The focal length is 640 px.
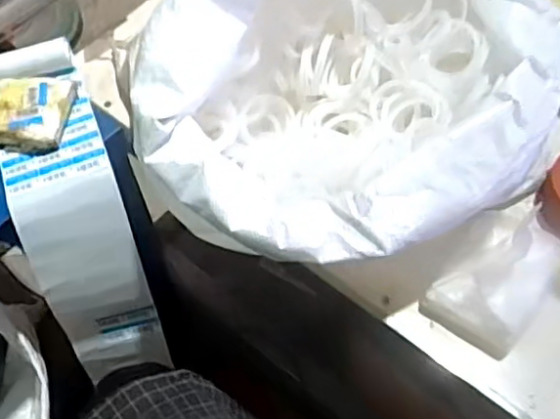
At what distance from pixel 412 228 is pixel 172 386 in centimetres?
25.9

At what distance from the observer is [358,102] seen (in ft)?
2.128

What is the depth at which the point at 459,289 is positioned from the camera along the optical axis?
1.972 feet

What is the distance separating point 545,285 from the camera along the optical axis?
623 millimetres

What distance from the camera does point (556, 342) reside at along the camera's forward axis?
1.995 feet

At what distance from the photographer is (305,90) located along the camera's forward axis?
0.666 meters

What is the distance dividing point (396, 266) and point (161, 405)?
264 mm

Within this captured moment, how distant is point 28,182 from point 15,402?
40.9 centimetres

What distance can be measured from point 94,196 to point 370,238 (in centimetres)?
29.7

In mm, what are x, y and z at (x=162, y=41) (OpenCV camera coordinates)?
(-99, -142, 531)

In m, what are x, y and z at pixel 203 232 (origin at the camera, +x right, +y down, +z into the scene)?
(-0.070, 0.021, 0.574)

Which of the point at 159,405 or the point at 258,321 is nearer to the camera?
the point at 159,405

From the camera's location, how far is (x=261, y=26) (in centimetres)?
60.1

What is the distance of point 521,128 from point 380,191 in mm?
134

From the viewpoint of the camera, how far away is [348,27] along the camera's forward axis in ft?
2.149

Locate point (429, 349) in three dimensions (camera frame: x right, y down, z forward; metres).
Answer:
(0.142, 0.134, 0.618)

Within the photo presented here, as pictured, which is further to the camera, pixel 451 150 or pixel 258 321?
pixel 258 321

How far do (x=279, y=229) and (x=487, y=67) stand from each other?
0.847ft

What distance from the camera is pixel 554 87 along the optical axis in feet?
1.917

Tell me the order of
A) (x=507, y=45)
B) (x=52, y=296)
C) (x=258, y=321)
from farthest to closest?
(x=258, y=321)
(x=52, y=296)
(x=507, y=45)

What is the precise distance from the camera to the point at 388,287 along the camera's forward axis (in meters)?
0.646

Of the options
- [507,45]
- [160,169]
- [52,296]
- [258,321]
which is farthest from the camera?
[258,321]

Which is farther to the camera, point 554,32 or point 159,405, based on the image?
point 554,32
